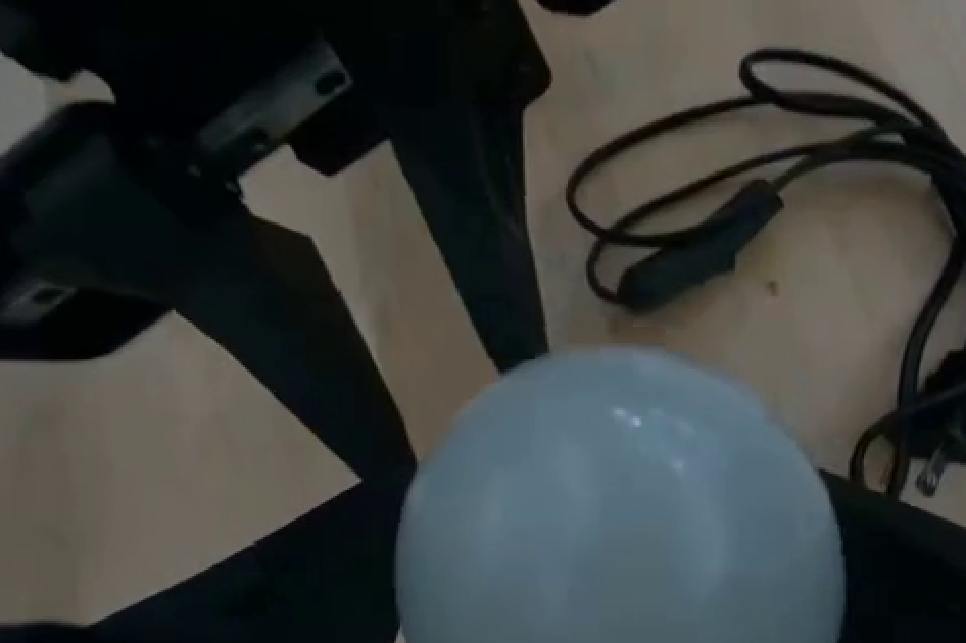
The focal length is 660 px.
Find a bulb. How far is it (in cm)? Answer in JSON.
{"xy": [619, 572], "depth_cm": 6.7}
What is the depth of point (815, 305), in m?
0.239
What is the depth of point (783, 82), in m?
0.261
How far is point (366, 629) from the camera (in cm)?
8.3
